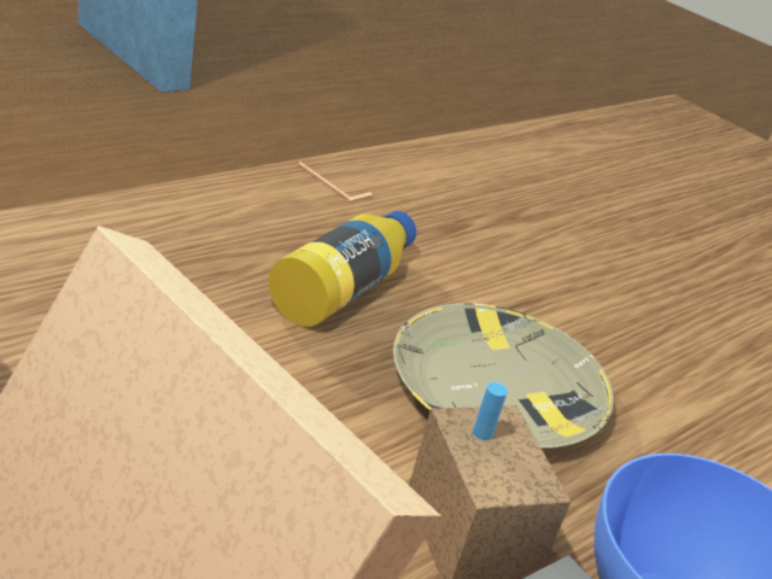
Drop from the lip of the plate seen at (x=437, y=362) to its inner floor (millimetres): 15 millimeters
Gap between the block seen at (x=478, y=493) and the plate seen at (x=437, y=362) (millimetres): 20 millimeters
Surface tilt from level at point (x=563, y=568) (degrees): 0°
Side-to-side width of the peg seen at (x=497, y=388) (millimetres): 11 millimeters
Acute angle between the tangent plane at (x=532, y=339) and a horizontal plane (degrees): 27°
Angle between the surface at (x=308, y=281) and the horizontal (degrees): 90°
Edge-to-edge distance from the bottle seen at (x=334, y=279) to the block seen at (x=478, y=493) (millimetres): 145 millimeters
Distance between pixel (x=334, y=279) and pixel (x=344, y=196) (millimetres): 203 millimeters
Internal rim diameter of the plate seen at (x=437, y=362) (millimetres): 148 millimeters
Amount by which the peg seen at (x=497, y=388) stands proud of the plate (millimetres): 31 millimeters
